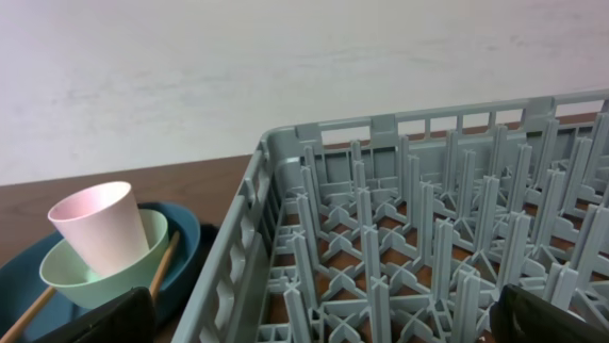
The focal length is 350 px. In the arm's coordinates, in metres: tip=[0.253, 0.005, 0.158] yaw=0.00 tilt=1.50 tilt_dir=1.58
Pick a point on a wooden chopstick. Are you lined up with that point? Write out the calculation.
Wooden chopstick: at (10, 337)
Going straight down, the gripper lands: below the image
Offset right in the image ~ -0.252 m
Offset up in the image ~ 0.104 m
Image right, in the arm's axes = (cos(yaw), sin(yaw)) = (cos(0.00), sin(0.00)) = (1.000, 0.000)
Image up, in the arm's axes = (-sin(yaw), cos(yaw)) = (0.000, 1.000)
Move = offset right * image right + offset up * image up = -0.252 * (1.000, 0.000) + 0.104 * (0.000, 1.000) = (-0.252, 0.104) m
Target = tip + move = (0.253, 0.005) + (-0.252, 0.104) = (0.001, 0.109) m
Length of the move = sqrt((-0.252)**2 + 0.104**2) = 0.273 m
Lined up (within 0.02 m)? 0.273 >= 0.02, so no
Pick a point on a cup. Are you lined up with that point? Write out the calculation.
Cup: at (95, 218)
Going straight down, the gripper lands: below the image
Offset right in the image ~ -0.218 m
Offset up in the image ~ 0.193 m
Image right, in the arm's axes = (cos(yaw), sin(yaw)) = (cos(0.00), sin(0.00)) = (1.000, 0.000)
Image up, in the arm's axes = (-sin(yaw), cos(yaw)) = (0.000, 1.000)
Move = offset right * image right + offset up * image up = -0.218 * (1.000, 0.000) + 0.193 * (0.000, 1.000) = (-0.218, 0.193) m
Target = tip + move = (0.253, 0.005) + (-0.218, 0.193) = (0.035, 0.198) m
Length of the move = sqrt((-0.218)**2 + 0.193**2) = 0.291 m
Lined up (within 0.02 m)? 0.291 >= 0.02, so no
